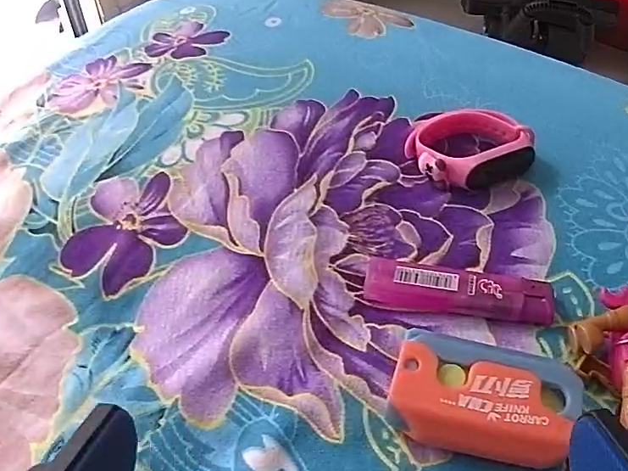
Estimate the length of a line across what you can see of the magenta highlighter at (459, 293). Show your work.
True size ≈ 8.1 cm
Edges: (365, 280), (554, 307)
Apparent size = √((554 - 365)² + (307 - 280)²) = 191 px
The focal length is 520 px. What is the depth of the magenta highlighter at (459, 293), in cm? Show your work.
Depth = focal length × true size / apparent size = 520 × 8.1 / 191 = 22.1 cm
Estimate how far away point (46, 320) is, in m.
0.212
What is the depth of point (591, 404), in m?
0.185
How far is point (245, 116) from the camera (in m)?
0.302
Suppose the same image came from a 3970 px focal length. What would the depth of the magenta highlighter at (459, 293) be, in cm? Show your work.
Depth = focal length × true size / apparent size = 3970 × 8.1 / 191 = 168.4 cm
